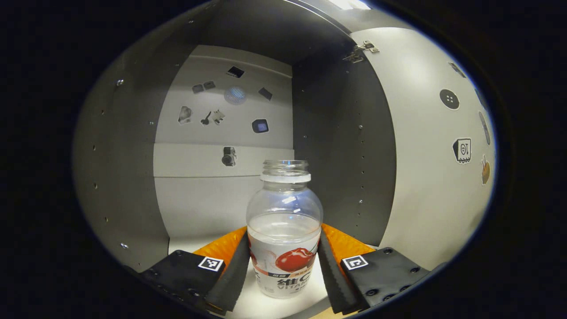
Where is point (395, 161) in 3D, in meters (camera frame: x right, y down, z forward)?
(0.174, 0.001, 0.166)

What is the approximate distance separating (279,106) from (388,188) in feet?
1.053

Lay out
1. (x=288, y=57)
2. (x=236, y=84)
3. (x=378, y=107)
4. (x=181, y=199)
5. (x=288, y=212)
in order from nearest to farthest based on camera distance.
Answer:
1. (x=288, y=212)
2. (x=378, y=107)
3. (x=181, y=199)
4. (x=236, y=84)
5. (x=288, y=57)

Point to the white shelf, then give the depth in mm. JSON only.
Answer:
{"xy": [195, 243], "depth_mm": 206}

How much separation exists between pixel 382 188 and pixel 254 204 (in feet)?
0.648

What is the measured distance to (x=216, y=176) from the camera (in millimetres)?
256

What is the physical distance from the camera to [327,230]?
0.116 meters

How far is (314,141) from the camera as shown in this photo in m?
0.316

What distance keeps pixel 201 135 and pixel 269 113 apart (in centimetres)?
17.2

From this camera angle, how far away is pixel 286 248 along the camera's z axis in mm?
84

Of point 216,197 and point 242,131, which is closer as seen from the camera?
point 216,197

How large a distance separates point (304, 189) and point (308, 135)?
0.249 m

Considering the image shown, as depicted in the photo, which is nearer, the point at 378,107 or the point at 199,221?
the point at 378,107

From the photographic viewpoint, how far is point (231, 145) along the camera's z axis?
0.909ft

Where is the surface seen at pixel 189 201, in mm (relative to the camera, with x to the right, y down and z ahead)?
(-182, 92, 223)

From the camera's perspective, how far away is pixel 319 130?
1.000 ft

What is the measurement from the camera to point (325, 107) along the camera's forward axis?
28.9cm

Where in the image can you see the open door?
(425,177)

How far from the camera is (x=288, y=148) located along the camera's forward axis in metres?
0.353
